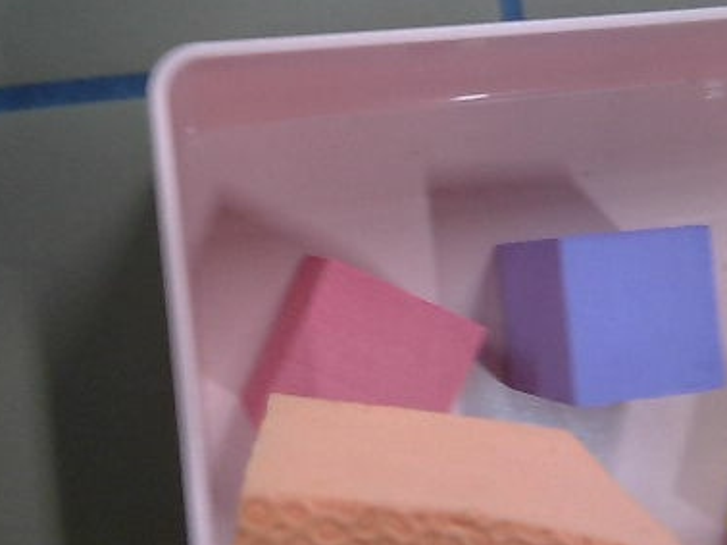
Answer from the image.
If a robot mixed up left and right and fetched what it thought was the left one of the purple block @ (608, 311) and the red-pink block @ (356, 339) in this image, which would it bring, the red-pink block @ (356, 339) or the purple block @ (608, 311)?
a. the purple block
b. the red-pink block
a

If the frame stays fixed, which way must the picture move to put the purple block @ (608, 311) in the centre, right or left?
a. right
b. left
b

